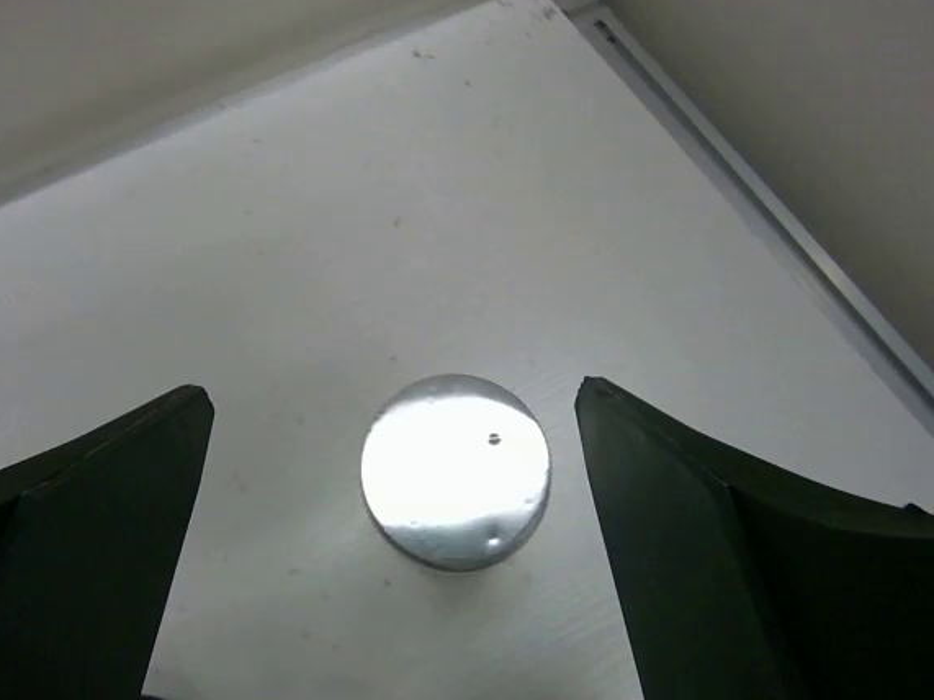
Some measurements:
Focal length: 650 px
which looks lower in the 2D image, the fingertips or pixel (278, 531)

Pixel (278, 531)

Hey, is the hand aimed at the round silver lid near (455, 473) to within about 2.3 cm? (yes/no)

No

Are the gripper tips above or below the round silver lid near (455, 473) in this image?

Above

